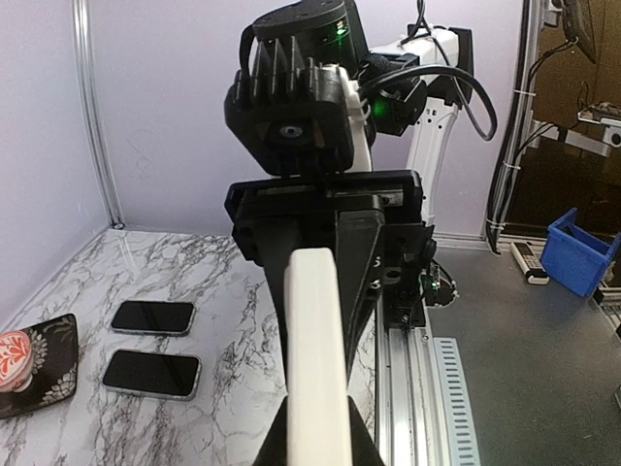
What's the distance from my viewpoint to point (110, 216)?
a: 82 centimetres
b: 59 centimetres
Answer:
a
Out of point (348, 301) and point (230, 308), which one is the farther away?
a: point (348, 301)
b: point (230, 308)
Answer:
b
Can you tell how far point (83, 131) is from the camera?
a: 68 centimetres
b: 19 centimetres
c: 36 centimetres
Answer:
a
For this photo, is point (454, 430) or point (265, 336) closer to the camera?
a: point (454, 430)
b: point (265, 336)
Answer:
a
